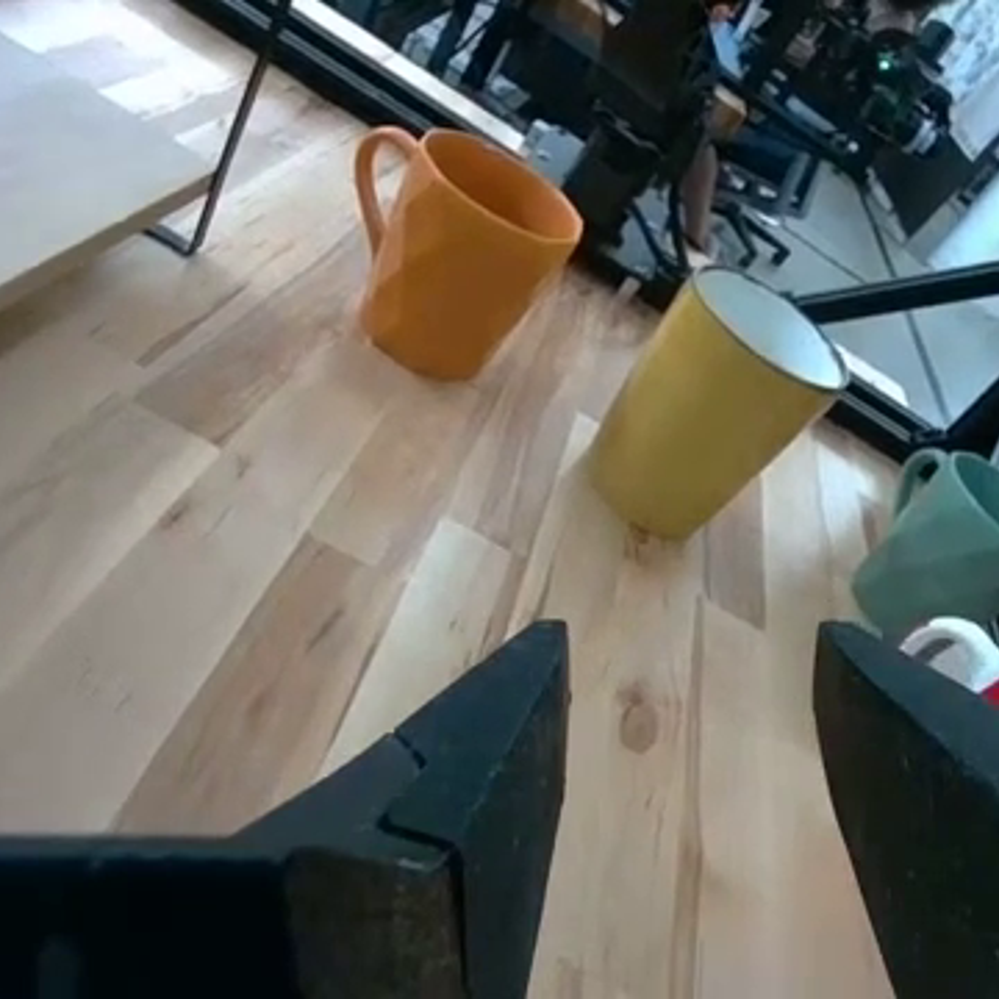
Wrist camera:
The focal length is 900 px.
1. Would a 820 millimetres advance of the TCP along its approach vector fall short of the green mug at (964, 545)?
No.
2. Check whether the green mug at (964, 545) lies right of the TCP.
Yes.
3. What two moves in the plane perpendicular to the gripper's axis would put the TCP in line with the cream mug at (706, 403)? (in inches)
1.1 inches right and 1.7 inches down.
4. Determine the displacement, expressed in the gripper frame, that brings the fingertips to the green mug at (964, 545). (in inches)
7.0 inches right, 5.2 inches down and 14.2 inches forward.
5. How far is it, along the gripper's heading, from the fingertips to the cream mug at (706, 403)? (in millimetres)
About 320 millimetres.
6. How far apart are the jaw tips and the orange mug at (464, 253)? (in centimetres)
About 34.7 centimetres.
